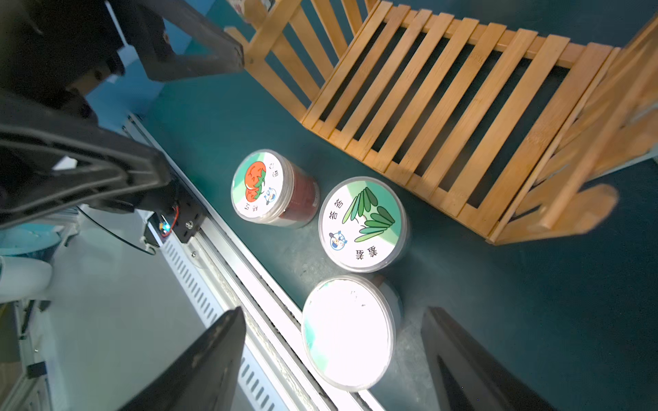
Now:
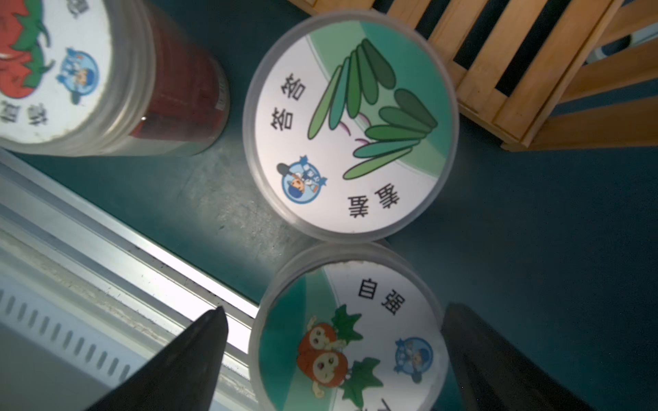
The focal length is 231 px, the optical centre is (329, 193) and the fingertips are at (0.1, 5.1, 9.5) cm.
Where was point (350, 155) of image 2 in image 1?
[358, 232]
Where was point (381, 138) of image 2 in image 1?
[370, 226]
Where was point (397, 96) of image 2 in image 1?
[378, 209]
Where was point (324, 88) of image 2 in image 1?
[349, 204]
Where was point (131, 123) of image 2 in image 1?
[280, 212]
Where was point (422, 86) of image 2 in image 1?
[388, 206]
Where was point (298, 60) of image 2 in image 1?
[341, 193]
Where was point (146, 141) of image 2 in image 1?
[283, 219]
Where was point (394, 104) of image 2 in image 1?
[376, 212]
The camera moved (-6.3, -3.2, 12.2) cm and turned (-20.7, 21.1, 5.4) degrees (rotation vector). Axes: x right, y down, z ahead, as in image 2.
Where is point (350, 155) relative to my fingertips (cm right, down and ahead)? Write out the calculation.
In image 1: (358, 232)
Lens distortion: small
With the camera's turn undone = (358, 232) rotated by (20.7, -21.1, -5.4) degrees = (270, 148)
Parallax in x = 270 - 350 = -80 px
Pixels from centre = 270 - 329 = -59 px
Depth = (focal length × move right - pixels from centre × move ahead) / parallax = (231 × (-6.3) - (-59) × 12.2) / (-80) = (-1455.3 - (-719.8)) / (-80) = -735.5 / (-80) = 9.2 cm
Right of the camera = (x - centre x) × depth / focal length = (350 - 329) × 9.2 / 231 = 0.8 cm
Down from the camera = (y - centre y) × depth / focal length = (155 - 193) × 9.2 / 231 = -1.5 cm
From the fingertips = (right, down, depth) - fingertips = (0.8, -1.5, 9.2) - (0.1, 5.1, 9.5) = (0.7, -6.6, -0.3) cm
Would closing now pinch that exact spot? no
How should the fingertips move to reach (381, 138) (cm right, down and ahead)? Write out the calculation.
In image 1: (370, 226)
Lens distortion: small
With the camera's turn undone = (370, 226) rotated by (20.7, -21.1, -5.4) degrees = (282, 141)
Parallax in x = 282 - 381 = -99 px
Pixels from centre = 282 - 329 = -47 px
Depth = (focal length × move right - pixels from centre × move ahead) / parallax = (231 × (-6.3) - (-47) × 12.2) / (-99) = (-1455.3 - (-573.4)) / (-99) = -881.9 / (-99) = 8.9 cm
Right of the camera = (x - centre x) × depth / focal length = (381 - 329) × 8.9 / 231 = 2.0 cm
Down from the camera = (y - centre y) × depth / focal length = (138 - 193) × 8.9 / 231 = -2.1 cm
From the fingertips = (right, down, depth) - fingertips = (2.0, -2.1, 8.9) - (0.1, 5.1, 9.5) = (1.9, -7.2, -0.6) cm
Would closing now pinch that exact spot? no
